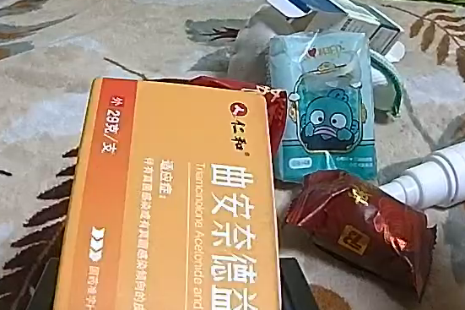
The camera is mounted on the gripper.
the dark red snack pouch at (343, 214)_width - 0.033 m
